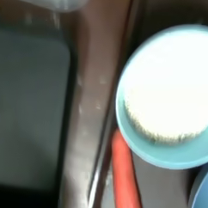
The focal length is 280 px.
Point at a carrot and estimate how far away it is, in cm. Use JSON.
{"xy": [128, 190], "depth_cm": 29.5}
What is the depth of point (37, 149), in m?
0.292
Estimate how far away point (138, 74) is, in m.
0.246
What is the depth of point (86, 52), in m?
0.267
